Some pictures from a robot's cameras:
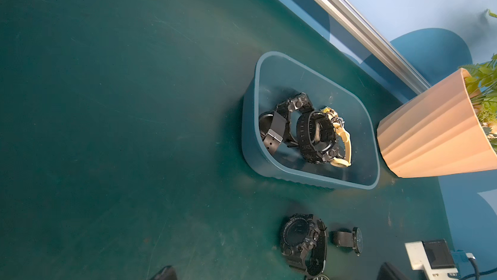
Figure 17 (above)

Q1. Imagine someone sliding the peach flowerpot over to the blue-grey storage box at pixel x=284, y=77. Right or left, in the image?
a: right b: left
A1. b

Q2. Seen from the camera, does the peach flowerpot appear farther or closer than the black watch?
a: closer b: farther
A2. b

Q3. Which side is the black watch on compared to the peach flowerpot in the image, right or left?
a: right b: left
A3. b

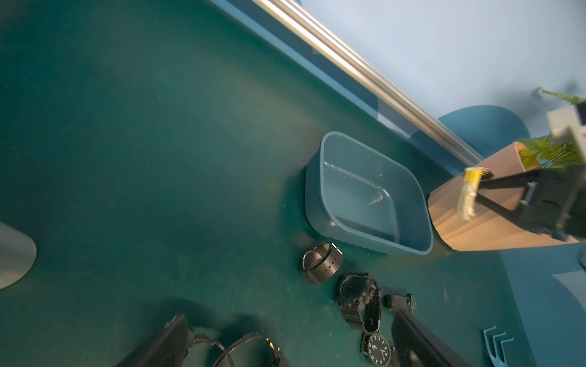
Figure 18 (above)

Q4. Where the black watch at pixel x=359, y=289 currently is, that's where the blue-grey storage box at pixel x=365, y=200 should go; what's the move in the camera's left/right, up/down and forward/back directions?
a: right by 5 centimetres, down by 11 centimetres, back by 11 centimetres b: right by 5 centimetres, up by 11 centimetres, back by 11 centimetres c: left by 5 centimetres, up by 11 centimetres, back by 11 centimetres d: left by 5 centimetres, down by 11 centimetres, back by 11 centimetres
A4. d

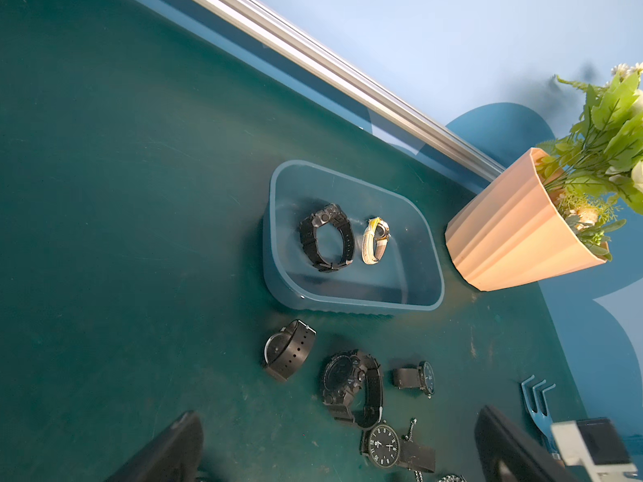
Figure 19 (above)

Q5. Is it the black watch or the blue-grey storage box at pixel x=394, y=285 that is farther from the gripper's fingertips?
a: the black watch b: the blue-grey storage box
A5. b

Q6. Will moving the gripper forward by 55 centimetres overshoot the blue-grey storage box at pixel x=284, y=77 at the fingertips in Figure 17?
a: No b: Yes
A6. b

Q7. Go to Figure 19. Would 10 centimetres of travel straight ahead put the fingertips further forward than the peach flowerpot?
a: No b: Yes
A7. a

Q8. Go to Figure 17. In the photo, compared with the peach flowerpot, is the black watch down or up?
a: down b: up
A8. a

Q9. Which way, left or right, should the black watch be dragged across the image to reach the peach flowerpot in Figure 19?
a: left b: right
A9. b

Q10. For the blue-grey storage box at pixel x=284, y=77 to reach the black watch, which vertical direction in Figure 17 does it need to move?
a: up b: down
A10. b

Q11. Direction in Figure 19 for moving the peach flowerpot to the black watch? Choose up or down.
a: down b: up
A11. a

